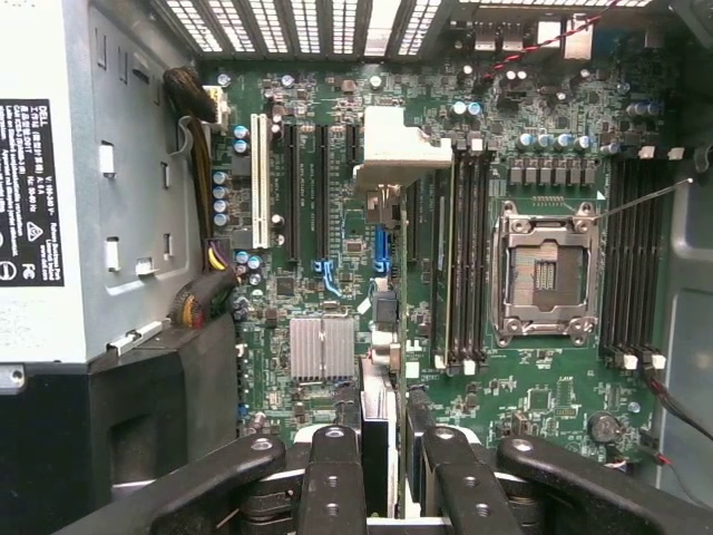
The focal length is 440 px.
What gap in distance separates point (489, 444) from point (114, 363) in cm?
26.2

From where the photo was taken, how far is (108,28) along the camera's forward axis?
17.7 cm

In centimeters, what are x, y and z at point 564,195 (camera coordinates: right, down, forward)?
(14.6, -5.4, 30.5)

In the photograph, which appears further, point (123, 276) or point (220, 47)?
point (220, 47)

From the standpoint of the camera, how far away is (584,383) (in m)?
0.321

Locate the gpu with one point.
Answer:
(379, 412)

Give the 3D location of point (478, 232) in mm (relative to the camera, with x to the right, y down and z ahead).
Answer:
(85, -28, 302)

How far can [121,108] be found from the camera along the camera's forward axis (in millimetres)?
188

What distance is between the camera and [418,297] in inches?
12.13

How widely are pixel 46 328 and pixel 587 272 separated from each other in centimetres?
31.4

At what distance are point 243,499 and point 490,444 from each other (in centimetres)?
27.0

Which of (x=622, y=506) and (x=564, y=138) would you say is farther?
(x=564, y=138)

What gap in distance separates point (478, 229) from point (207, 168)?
18.5cm

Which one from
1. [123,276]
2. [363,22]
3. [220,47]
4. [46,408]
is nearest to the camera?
[46,408]

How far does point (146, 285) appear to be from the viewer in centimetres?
21.2

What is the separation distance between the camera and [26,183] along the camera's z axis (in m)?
0.150

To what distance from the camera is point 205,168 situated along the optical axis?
0.281 meters

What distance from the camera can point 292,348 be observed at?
300 mm
